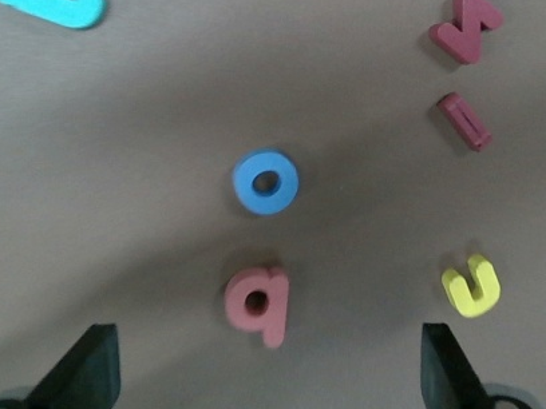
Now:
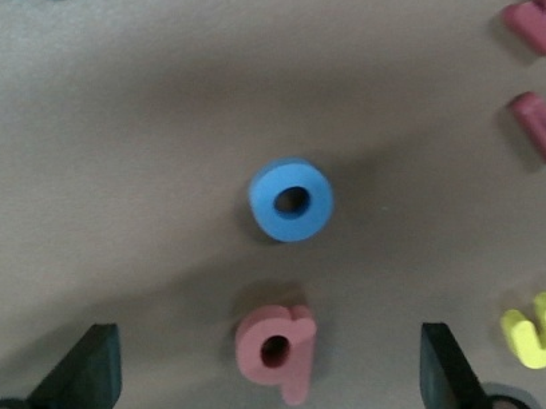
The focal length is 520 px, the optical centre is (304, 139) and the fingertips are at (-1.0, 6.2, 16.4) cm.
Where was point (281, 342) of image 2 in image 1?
[261, 295]
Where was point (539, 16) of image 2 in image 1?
[457, 34]
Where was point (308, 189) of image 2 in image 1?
[279, 172]
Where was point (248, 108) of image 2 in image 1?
[230, 110]
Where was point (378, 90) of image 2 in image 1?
[332, 93]
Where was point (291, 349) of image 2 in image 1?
[269, 301]
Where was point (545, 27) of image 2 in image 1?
[462, 42]
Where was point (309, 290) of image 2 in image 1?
[283, 253]
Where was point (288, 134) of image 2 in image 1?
[262, 129]
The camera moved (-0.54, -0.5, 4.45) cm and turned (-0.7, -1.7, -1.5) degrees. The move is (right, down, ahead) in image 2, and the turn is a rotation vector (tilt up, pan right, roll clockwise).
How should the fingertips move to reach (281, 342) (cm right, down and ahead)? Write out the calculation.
Match in image 1: (261, 295)
Lens distortion: small
Without the rotation = (261, 295) rotated by (0.7, 1.7, 1.5) degrees = (273, 287)
Disparity in y = 287 - 342 = -55 px
Pixels from centre = 287 - 139 = 148 px
Depth = (focal length * move down - pixels from centre * move ahead) / disparity = (520 * (-0.5) - 148 * 4.45) / (-55) = (-260 - 658.6) / (-55) = -918.6 / (-55) = 16.7 cm
Right of the camera = (x - centre x) * depth / focal length = (281 - 304) * 16.7 / 520 = -0.7 cm
Down from the camera = (y - centre y) * depth / focal length = (342 - 139) * 16.7 / 520 = 6.5 cm
Offset = (right, down, depth) - fingertips = (-0.7, 6.5, 16.7) - (-1.0, 6.2, 16.4) = (0.3, 0.3, 0.3) cm
Between the fingers? yes
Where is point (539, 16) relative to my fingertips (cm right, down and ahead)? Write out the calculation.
Match in image 1: (457, 34)
Lens distortion: small
Without the rotation = (457, 34) rotated by (0.7, 1.7, 1.5) degrees = (477, 31)
Disparity in x = 477 - 539 = -62 px
Pixels from centre = 477 - 304 = 173 px
Depth = (focal length * move right - pixels from centre * move ahead) / disparity = (520 * (-0.54) - 173 * 4.45) / (-62) = (-280.8 - 769.85) / (-62) = -1050.65 / (-62) = 16.9 cm
Right of the camera = (x - centre x) * depth / focal length = (539 - 304) * 16.9 / 520 = 7.6 cm
Down from the camera = (y - centre y) * depth / focal length = (16 - 139) * 16.9 / 520 = -4.0 cm
Offset = (right, down, depth) - fingertips = (7.6, -4.0, 16.9) - (-1.0, 6.2, 16.4) = (8.6, -10.2, 0.5) cm
Between the fingers? no
